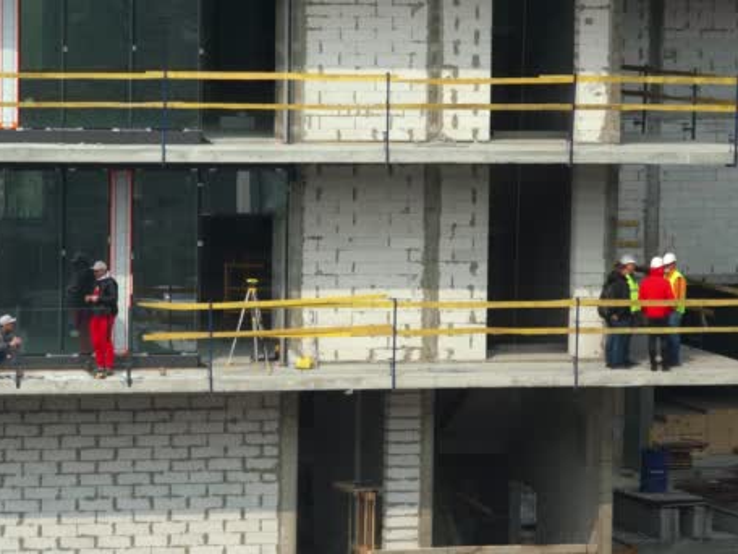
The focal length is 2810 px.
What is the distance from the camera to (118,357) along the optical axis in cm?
3520

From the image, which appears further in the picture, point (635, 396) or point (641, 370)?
point (635, 396)

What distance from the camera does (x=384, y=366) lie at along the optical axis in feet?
118

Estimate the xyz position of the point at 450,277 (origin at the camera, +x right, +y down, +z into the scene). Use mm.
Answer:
(1051, 10, 36194)

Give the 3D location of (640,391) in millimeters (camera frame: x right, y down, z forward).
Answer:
(4241, 1785, 44056)

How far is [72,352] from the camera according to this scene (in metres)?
35.1

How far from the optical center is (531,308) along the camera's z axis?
38826 millimetres

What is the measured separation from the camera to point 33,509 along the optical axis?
3569cm

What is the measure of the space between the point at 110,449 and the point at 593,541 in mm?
6677

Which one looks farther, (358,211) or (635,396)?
(635,396)

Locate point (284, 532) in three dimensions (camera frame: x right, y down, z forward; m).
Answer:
(-1.10, 3.29, 36.37)

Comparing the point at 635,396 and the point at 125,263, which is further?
the point at 635,396

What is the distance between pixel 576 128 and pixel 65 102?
658cm

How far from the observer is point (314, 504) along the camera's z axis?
4056 cm

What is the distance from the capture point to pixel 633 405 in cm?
4437

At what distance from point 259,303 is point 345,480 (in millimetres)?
4981

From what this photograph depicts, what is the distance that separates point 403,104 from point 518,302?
316 cm

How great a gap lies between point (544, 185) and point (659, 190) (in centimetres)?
682

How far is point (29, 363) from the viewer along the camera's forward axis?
3501cm

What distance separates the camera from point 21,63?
34.8 meters

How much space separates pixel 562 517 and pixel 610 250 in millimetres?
4293
